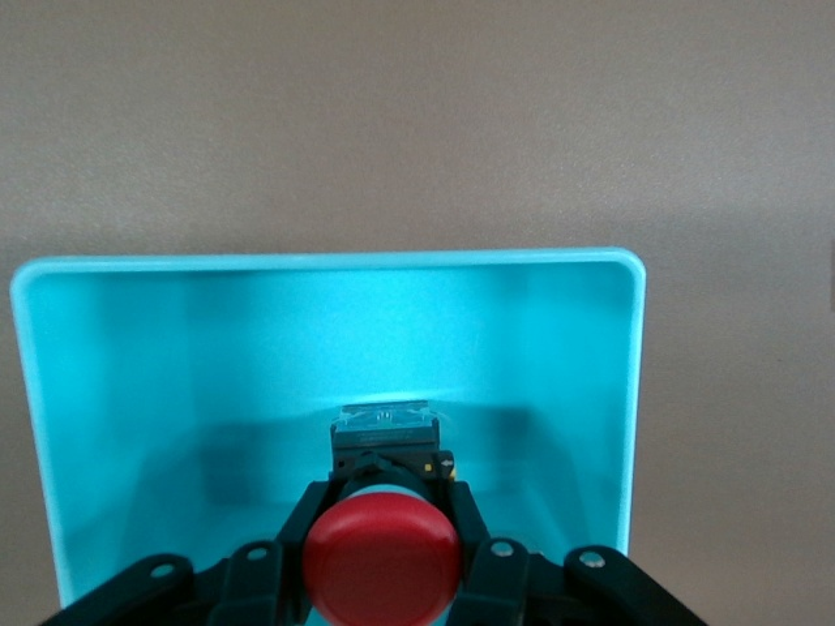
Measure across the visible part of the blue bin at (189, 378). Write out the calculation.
Actual size ≈ 14.6 cm
Edges: (33, 433), (636, 379)
Apparent size = sqrt((636 - 33)^2 + (433 - 379)^2) = 605 px
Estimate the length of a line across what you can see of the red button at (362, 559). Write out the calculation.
Actual size ≈ 3.6 cm
Edges: (303, 559), (459, 559)
Apparent size = 459 - 303 = 156 px
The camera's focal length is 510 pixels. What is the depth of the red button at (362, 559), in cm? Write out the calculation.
Depth = focal length * actual size / apparent size = 510 * 3.6 / 156 = 11.8 cm
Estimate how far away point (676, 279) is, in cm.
19.6
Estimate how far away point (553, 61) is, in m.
0.178
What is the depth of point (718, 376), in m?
0.204
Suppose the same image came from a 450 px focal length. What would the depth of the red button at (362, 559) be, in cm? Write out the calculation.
Depth = focal length * actual size / apparent size = 450 * 3.6 / 156 = 10.4 cm
